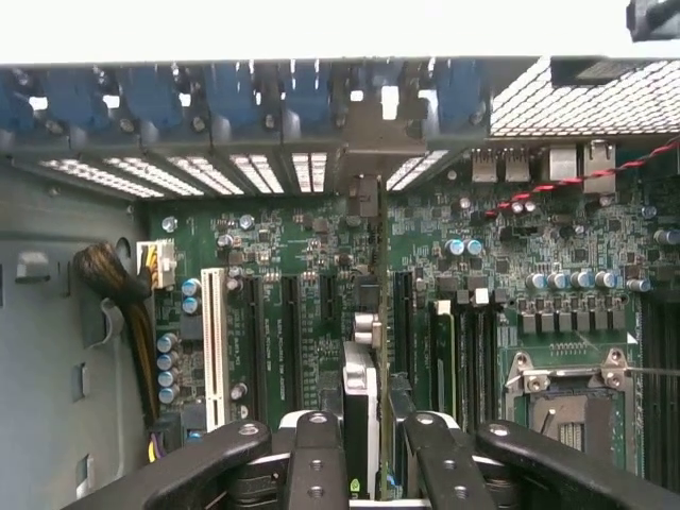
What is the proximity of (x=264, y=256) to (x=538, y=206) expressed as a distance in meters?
0.156

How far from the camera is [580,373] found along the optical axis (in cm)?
23.3

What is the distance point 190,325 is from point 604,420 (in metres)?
0.239

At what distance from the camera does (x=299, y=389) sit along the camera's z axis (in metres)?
0.230

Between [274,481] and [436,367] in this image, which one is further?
[436,367]

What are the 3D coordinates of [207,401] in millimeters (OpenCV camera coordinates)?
(-68, 73, 217)

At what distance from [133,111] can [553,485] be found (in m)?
0.129

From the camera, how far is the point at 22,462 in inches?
5.35

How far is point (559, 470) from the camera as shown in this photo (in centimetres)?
7.7

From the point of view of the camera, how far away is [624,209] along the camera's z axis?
0.239 meters

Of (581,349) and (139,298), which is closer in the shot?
(139,298)

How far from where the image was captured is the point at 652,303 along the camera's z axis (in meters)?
0.238

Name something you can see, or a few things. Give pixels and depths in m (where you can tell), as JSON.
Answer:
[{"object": "CPU socket", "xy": [570, 400], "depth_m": 0.236}, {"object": "green motherboard", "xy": [288, 266], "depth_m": 0.230}, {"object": "gpu", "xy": [364, 351]}]

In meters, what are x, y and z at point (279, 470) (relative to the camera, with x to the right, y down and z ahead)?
(-0.012, 0.044, 0.088)

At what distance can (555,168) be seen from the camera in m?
0.208

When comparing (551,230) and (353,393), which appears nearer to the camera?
(353,393)

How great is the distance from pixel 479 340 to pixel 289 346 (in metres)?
0.106

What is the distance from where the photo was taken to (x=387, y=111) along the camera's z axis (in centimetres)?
12.3
